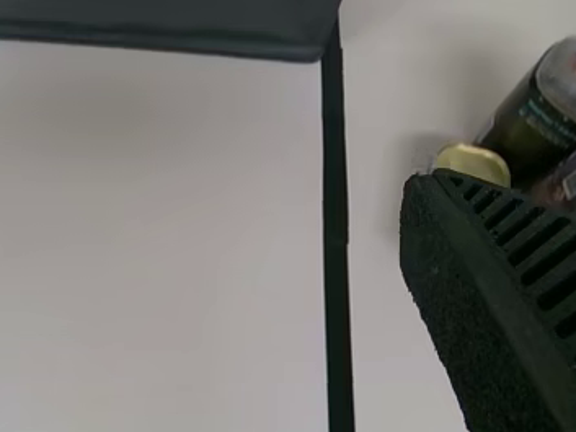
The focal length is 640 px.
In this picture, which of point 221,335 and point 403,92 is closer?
point 221,335

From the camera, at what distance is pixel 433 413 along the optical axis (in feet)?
1.502

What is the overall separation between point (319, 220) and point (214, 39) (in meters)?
0.170

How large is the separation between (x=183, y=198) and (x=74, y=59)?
153 mm

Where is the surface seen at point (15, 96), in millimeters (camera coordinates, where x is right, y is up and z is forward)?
(-217, 94, 487)

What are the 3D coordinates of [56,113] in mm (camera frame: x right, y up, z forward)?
(-183, 81, 489)

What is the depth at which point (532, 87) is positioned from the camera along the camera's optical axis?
432mm

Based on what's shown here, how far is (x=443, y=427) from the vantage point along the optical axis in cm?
45.5

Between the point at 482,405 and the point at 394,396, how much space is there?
38.5cm

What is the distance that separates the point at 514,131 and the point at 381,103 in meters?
0.118

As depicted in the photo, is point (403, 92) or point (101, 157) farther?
point (403, 92)

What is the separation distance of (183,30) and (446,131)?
0.232m

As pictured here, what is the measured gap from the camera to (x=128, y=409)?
1.389ft

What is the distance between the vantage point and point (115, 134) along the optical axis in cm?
49.0

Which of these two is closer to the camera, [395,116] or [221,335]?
[221,335]

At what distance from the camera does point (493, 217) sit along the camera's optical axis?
0.335 feet

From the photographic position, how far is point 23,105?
1.594ft

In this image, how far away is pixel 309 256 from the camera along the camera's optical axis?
482 mm

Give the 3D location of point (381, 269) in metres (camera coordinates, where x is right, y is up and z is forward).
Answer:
(0.068, -0.039, 0.488)

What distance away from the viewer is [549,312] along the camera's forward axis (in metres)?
0.083

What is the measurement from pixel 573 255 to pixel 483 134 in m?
0.439
